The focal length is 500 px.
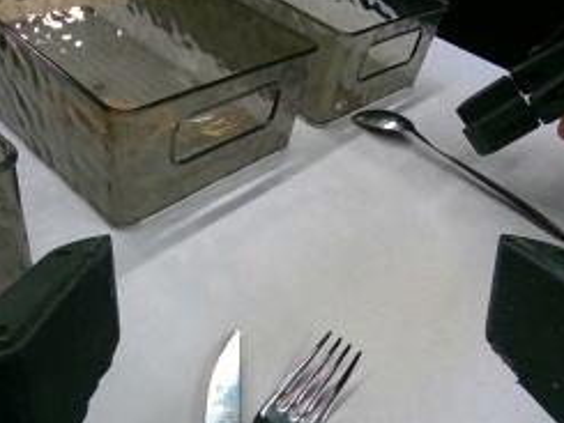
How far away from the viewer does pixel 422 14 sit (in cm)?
40.5

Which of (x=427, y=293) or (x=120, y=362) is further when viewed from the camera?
(x=427, y=293)

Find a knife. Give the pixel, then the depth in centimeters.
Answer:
[222,419], 20.5 centimeters

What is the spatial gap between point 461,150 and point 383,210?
121 millimetres

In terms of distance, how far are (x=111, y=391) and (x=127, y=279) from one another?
62 mm

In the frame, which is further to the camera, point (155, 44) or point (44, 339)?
point (155, 44)

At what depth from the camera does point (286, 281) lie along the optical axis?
27.0 centimetres

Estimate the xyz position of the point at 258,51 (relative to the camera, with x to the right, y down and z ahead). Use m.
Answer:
(-0.016, -0.111, 0.350)

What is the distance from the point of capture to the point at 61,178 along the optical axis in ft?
0.958

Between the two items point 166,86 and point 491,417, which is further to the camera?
point 166,86

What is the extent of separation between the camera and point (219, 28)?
1.204ft

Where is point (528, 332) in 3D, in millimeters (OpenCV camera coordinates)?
(40, 20, 83)

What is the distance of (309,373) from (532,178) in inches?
10.74

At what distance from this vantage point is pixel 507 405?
24.1cm

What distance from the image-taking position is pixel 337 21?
0.509 meters

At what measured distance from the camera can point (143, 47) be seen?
426mm

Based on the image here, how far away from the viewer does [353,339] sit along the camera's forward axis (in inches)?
9.89

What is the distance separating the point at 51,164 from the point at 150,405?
0.527 feet
